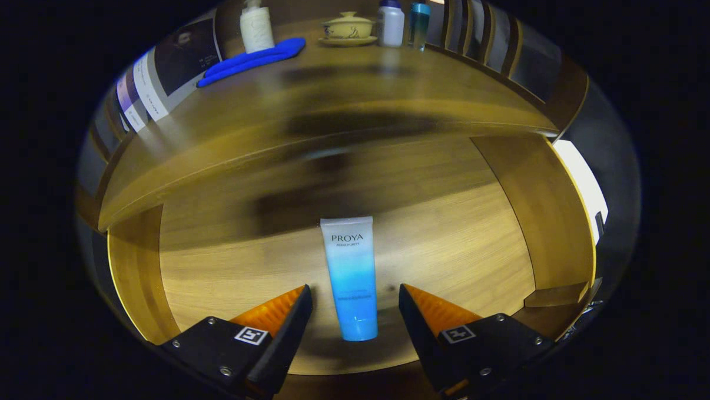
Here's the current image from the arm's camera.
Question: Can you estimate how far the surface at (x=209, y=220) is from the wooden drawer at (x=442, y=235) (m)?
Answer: It's about 0.268m.

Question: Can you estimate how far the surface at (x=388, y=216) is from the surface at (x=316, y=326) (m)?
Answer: It's about 0.144m.

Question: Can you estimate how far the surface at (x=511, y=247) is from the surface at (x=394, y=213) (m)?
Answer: It's about 0.161m.

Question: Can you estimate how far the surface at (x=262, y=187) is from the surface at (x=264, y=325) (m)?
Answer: It's about 0.169m.

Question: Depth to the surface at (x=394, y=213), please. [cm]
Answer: Estimated at 19.3cm.

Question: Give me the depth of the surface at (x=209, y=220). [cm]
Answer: Looks like 18.5cm.

